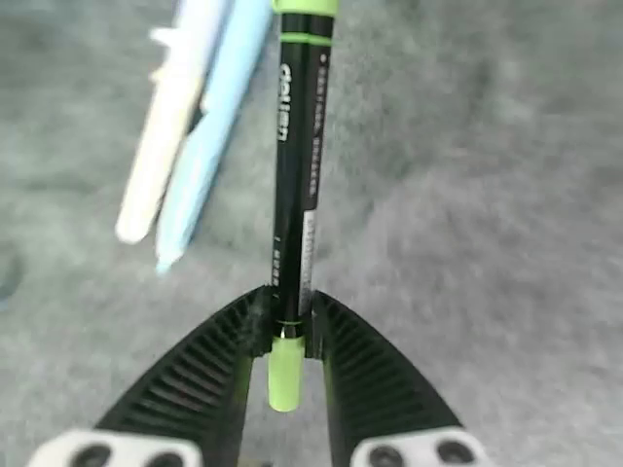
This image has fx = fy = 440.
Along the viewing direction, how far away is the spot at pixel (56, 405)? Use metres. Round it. 0.24 metres
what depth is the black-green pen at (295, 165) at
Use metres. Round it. 0.10 metres
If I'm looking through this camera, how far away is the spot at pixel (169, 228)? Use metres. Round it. 0.18 metres
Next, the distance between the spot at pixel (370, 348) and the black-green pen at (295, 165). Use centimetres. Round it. 5 centimetres
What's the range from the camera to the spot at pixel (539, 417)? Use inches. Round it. 9 inches
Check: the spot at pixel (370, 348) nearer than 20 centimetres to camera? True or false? True
